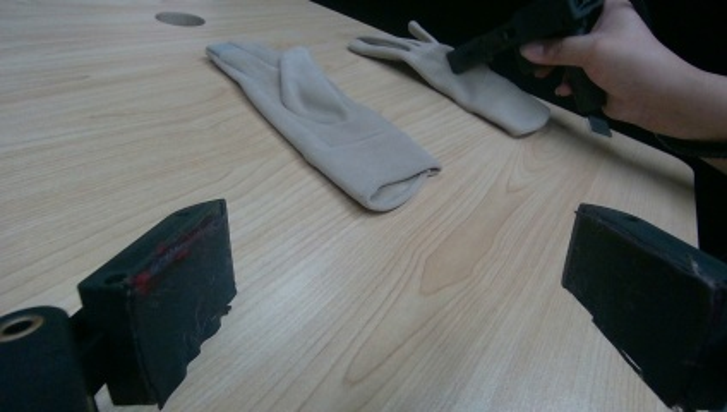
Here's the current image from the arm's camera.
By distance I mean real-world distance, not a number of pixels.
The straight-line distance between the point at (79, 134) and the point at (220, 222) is 195 millimeters.
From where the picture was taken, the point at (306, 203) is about 213 millimeters away.
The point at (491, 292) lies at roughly 189 millimeters from the camera.
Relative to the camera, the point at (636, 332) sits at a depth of 72 millimeters.
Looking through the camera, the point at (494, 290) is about 191 millimeters away.
